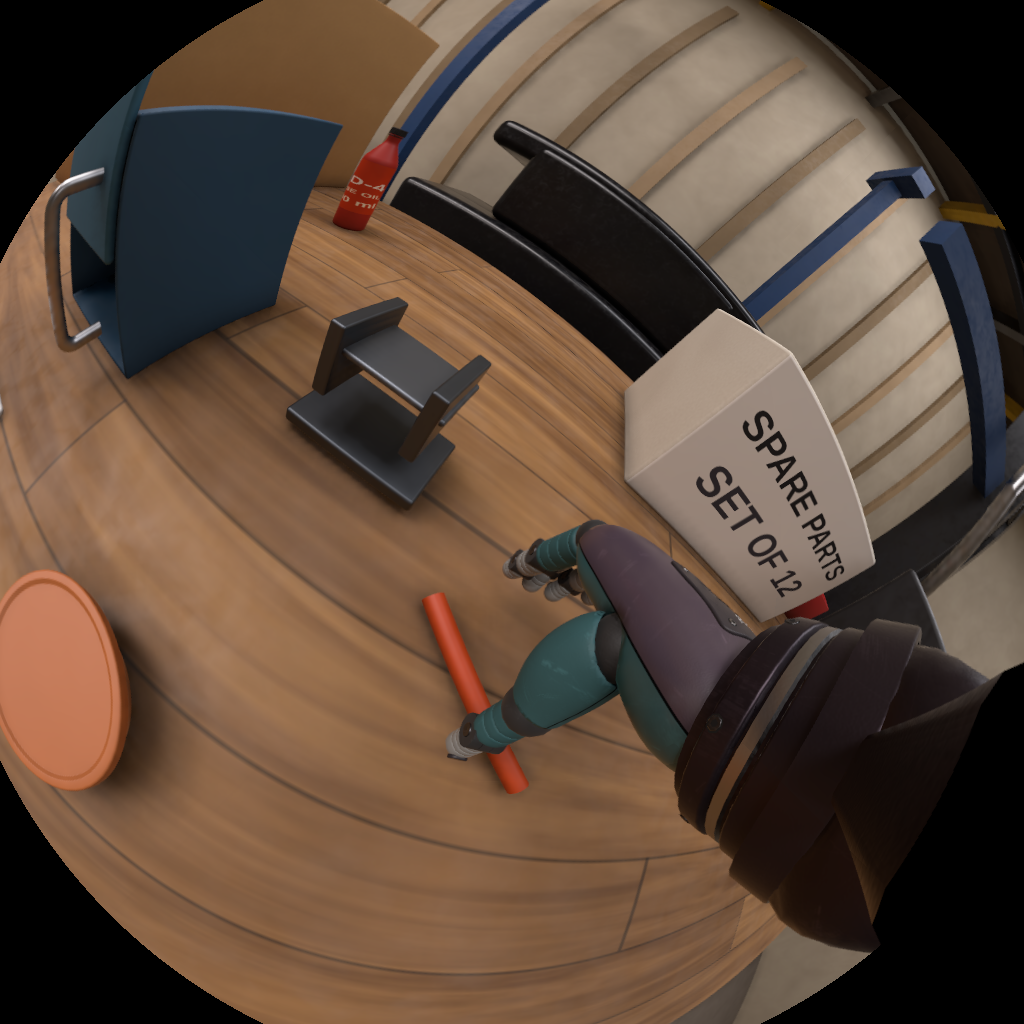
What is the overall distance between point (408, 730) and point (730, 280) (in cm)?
272.9

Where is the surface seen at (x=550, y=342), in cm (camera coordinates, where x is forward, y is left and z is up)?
(61.9, -7.6, 33.5)

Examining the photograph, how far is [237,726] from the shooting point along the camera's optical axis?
0.360ft

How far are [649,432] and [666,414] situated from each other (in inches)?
1.56

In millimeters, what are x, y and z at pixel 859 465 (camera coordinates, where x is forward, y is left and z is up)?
(1977, -3204, 429)

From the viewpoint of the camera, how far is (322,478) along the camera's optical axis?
0.700 feet

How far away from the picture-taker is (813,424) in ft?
1.036

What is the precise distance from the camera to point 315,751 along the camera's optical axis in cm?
12.8

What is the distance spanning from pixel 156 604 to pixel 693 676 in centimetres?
23.7

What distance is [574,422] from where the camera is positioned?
48.1cm

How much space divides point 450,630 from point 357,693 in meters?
0.069

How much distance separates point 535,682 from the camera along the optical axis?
98mm

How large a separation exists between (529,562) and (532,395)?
1.076 ft

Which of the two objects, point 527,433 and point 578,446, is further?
point 578,446

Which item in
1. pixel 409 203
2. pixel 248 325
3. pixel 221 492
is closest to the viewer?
pixel 221 492

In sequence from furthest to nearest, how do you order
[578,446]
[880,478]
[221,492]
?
1. [880,478]
2. [578,446]
3. [221,492]

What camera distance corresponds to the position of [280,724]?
125 mm

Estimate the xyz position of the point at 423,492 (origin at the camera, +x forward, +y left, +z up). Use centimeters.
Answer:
(26.1, 6.9, 1.5)

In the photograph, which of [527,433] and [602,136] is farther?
[602,136]

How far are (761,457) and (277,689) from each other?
546 mm

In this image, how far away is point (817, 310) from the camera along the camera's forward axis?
1.461 meters

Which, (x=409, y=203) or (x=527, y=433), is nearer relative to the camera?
(x=527, y=433)

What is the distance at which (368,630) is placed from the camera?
0.184m
